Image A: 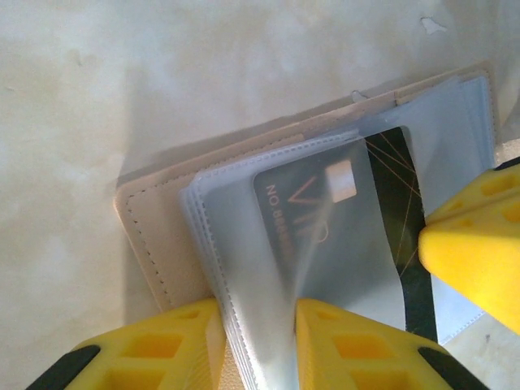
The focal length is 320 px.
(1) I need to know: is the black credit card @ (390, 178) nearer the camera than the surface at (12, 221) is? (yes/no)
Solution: no
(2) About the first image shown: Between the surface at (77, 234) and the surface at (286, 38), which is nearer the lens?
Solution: the surface at (77, 234)
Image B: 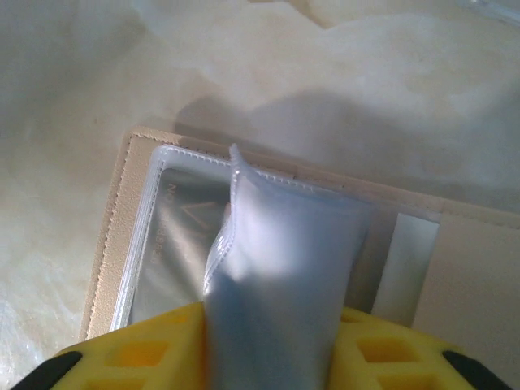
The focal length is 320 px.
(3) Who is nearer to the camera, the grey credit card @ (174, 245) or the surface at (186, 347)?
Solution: the surface at (186, 347)
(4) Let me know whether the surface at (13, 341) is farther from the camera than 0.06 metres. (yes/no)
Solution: yes
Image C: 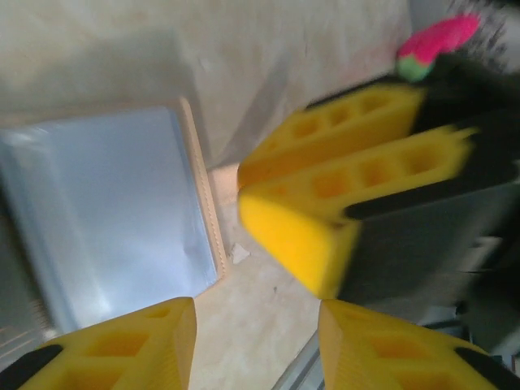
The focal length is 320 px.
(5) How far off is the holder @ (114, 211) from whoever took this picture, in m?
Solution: about 0.138 metres
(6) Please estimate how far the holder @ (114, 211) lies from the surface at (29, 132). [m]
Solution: about 0.043 metres
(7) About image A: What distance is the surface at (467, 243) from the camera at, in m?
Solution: about 0.092 metres
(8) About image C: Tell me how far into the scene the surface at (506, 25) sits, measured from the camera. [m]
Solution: about 0.474 metres
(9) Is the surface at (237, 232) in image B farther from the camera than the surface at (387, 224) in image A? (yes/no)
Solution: no
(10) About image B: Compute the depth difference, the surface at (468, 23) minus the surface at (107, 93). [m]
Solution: about -0.025 metres
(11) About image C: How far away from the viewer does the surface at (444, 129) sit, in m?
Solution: about 0.084 metres
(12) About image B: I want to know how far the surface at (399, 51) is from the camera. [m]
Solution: about 0.096 metres
